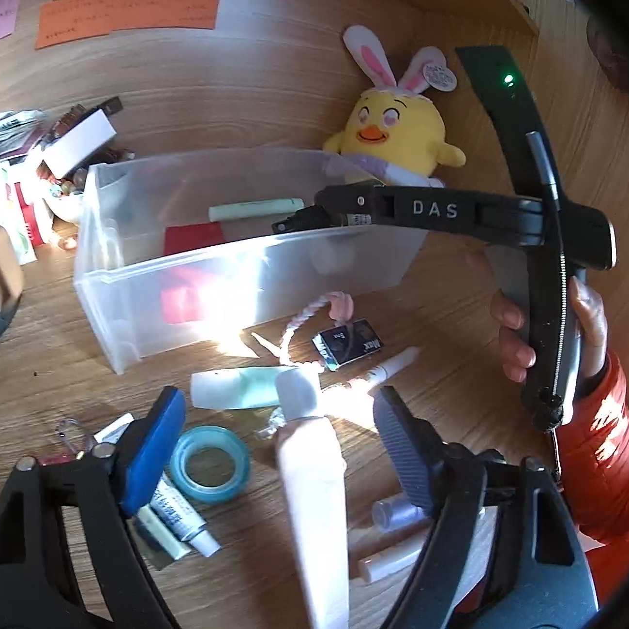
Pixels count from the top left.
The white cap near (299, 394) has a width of 2.0 cm.
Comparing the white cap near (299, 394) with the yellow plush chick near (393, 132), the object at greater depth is the yellow plush chick.
